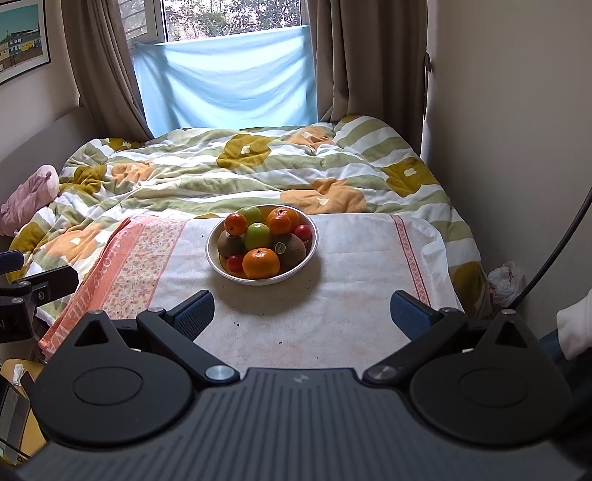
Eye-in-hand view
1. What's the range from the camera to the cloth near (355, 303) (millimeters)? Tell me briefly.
Estimated at 411 mm.
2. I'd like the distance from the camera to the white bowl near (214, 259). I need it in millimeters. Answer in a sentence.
The camera is 465 mm from the white bowl near (214, 259).
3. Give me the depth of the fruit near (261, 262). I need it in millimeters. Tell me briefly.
Depth: 421 mm.
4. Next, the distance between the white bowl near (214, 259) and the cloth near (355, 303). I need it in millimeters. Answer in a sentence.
It's about 248 mm.
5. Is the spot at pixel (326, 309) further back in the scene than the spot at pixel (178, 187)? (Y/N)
N
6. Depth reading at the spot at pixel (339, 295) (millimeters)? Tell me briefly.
About 426 mm from the camera.
